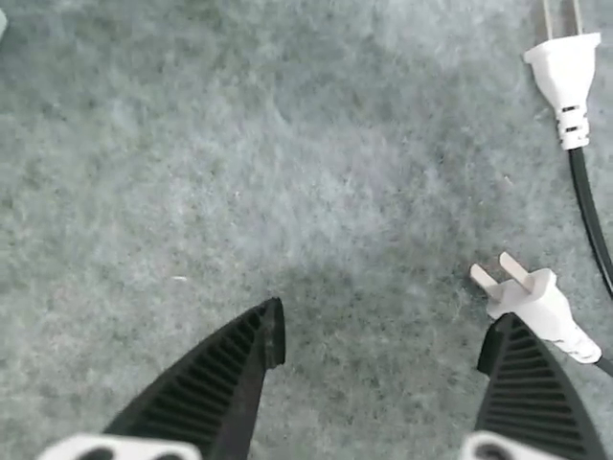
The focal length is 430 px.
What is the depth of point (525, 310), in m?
0.149
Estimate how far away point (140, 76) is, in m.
0.137
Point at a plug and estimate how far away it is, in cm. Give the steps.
Location: (562, 62)
Endpoints: (533, 70), (593, 77)
Size in pixels = sqrt((593 - 533)**2 + (77 - 70)**2) = 60 px
Physical size ~ 2.2 cm
Distance = focal length * physical size / size in pixels = 430 * 2.2 / 60 = 15.8 cm
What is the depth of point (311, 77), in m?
0.148
